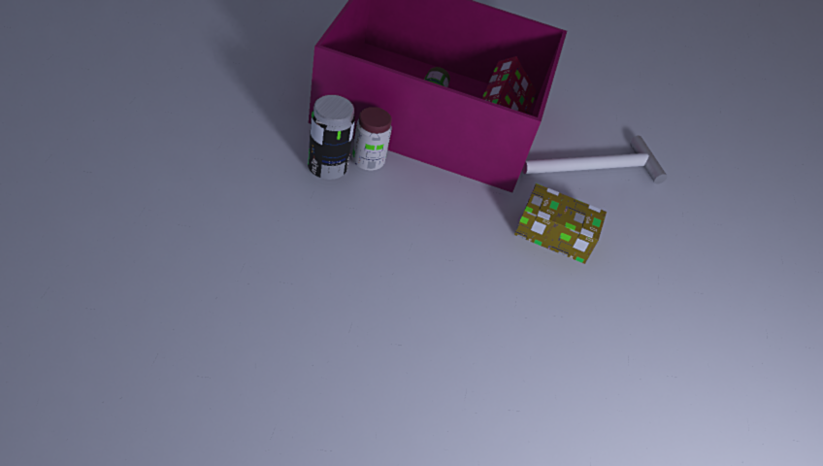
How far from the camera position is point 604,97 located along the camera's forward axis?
5.058ft

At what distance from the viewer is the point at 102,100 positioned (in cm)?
126.9

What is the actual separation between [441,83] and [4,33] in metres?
0.832

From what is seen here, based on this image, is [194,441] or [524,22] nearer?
[194,441]

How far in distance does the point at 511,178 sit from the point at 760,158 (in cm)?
60.0

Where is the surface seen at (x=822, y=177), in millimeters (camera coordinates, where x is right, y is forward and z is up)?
(862, 1490, 117)

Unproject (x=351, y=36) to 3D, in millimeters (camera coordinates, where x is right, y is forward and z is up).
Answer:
(-117, 1390, 384)

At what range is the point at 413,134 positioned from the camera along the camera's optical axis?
49.90 inches

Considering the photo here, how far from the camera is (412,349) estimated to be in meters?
1.041

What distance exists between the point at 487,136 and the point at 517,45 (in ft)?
0.960

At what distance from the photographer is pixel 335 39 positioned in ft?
4.201

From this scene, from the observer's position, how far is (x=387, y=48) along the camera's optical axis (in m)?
1.507

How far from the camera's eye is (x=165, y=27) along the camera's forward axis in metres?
1.437

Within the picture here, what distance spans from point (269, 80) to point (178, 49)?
0.636ft

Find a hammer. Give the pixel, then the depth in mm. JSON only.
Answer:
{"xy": [603, 162], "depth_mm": 1363}

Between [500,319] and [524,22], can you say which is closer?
[500,319]

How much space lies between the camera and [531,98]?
139.3 cm

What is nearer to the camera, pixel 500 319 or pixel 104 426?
pixel 104 426
